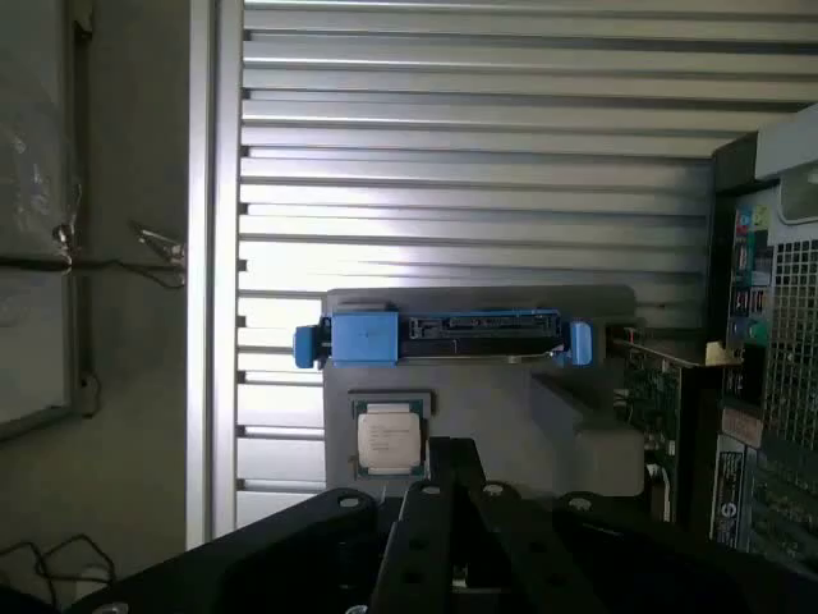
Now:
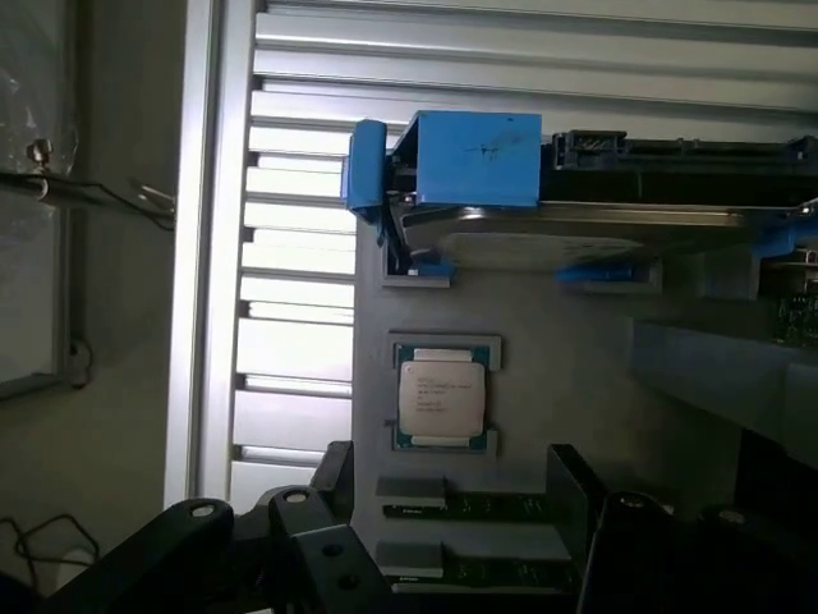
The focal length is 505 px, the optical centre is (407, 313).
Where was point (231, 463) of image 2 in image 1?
[236, 493]
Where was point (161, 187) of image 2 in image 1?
[162, 231]
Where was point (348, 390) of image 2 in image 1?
[322, 434]
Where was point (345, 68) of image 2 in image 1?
[308, 196]
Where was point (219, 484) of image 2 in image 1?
[228, 509]
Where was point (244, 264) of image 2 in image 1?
[240, 343]
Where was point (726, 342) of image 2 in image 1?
[561, 405]
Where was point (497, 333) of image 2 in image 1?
[428, 389]
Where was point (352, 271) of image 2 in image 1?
hidden
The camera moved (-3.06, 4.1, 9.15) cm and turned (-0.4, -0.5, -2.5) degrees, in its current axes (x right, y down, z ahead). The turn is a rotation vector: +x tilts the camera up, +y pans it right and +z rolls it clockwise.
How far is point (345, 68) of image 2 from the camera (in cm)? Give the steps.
Match in image 1: (308, 196)
Lens distortion: small
With the camera's turn undone = (308, 196) rotated by (0.4, 0.5, 2.5) degrees = (318, 188)
Disparity in y = 188 - 68 = 120 px
Pixels from centre = 188 - 313 = -125 px
Depth = (focal length * move down - pixels from centre * move ahead) / disparity = (505 * 4.1 - (-125) * 9.15) / 120 = (2070.5 - (-1143.75)) / 120 = 3214.25 / 120 = 26.8 cm
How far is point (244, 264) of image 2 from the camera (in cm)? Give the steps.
Match in image 1: (240, 343)
Lens distortion: small
With the camera's turn undone = (240, 343) rotated by (0.4, 0.5, 2.5) degrees = (244, 332)
Disparity in y = 332 - 264 = 68 px
Pixels from centre = 332 - 313 = 19 px
Depth = (focal length * move down - pixels from centre * move ahead) / disparity = (505 * 4.1 - 19 * 9.15) / 68 = (2070.5 - 173.85) / 68 = 1896.65 / 68 = 27.9 cm
